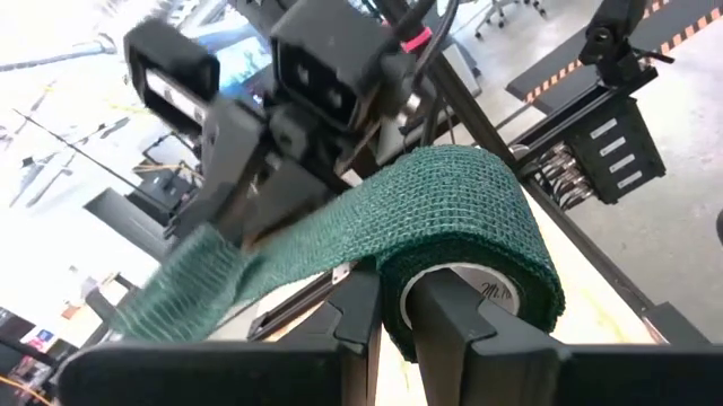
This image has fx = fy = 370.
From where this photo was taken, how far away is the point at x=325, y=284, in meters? Somewhere near 0.859 meters.
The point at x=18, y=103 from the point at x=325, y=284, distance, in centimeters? That's roughly 455.2 centimeters.
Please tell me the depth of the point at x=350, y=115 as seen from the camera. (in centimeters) Close to 17.7 centimeters.
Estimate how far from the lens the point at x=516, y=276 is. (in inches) I'd estimate 3.5 inches.
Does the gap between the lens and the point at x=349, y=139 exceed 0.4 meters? no
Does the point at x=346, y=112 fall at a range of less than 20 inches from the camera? yes
